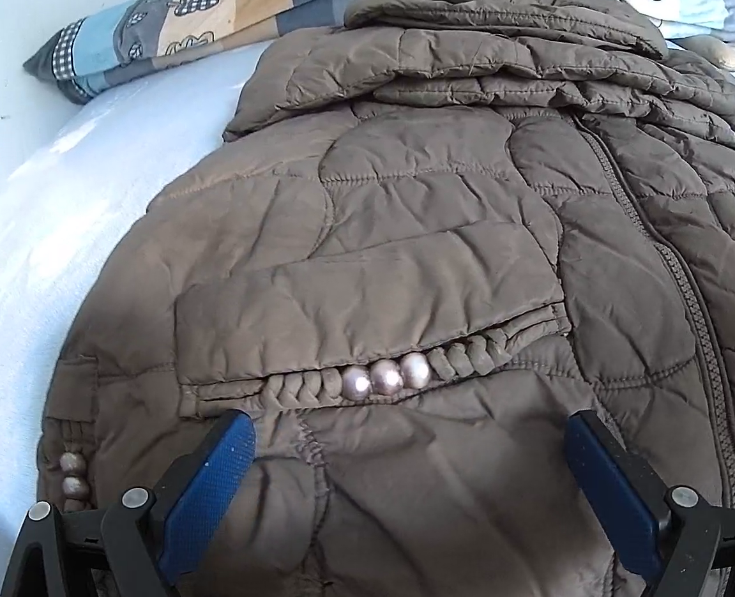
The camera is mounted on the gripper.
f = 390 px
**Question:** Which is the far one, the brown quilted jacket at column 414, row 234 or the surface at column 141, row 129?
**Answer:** The surface at column 141, row 129, it's more distant.

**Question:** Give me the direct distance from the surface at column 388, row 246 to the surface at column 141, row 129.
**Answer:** Close to 444 millimetres.

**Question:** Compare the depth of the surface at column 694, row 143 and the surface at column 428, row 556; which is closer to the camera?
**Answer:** Should be the surface at column 428, row 556.

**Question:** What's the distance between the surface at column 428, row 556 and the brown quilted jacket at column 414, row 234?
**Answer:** They're about 110 millimetres apart.

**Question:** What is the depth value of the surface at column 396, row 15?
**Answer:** 242 millimetres from the camera.

